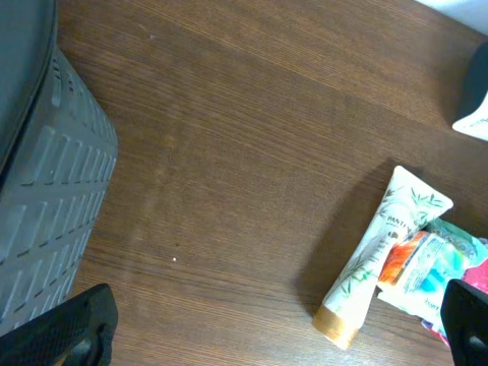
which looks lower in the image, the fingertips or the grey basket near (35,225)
the fingertips
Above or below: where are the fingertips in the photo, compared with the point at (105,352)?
above
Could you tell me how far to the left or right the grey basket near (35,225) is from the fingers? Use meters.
left by 0.125
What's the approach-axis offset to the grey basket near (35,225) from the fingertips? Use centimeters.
6.9
